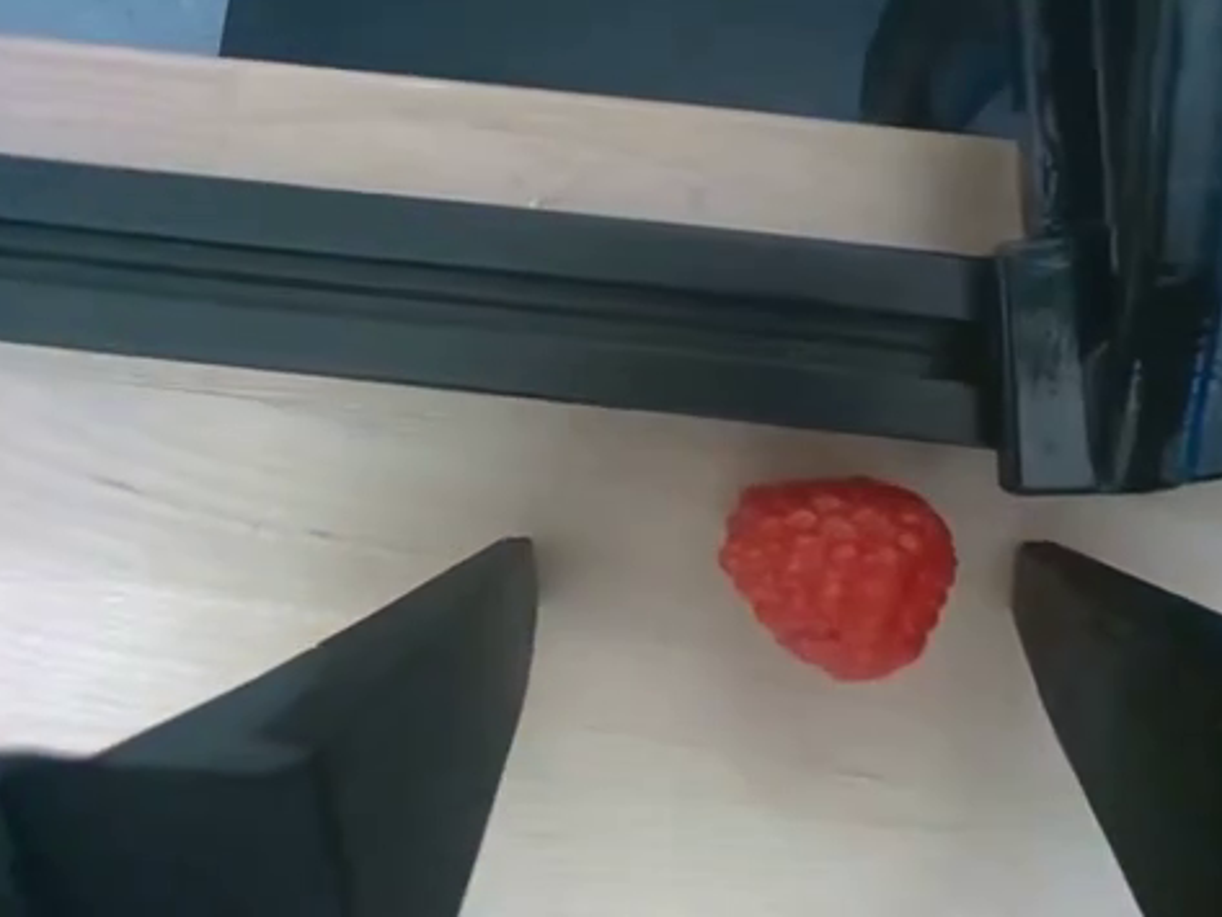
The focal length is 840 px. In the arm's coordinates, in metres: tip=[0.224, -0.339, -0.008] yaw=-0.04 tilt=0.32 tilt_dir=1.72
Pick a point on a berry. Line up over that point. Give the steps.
Berry: pixel (840, 574)
Going straight down, the gripper lands at: (790, 596)
Offset right in the image ≈ 0.006 m
Offset up in the image ≈ 0.004 m
Image right, in the arm's axes = (cos(yaw), sin(yaw)) = (cos(-0.04), sin(-0.04)) = (0.999, -0.040)
Image up, in the arm's axes = (-sin(yaw), cos(yaw)) = (0.040, 0.999)
Move = offset right × image right + offset up × image up = 0.006 × (0.999, -0.040) + 0.004 × (0.040, 0.999) = (0.006, 0.004) m
Goal = tip + move = (0.224, -0.339) + (0.006, 0.004) = (0.230, -0.335) m
Length of the move = √(0.006² + 0.004²) = 0.007 m
Lined up to begin with (within 0.02 m)? 0.007 < 0.02, so yes
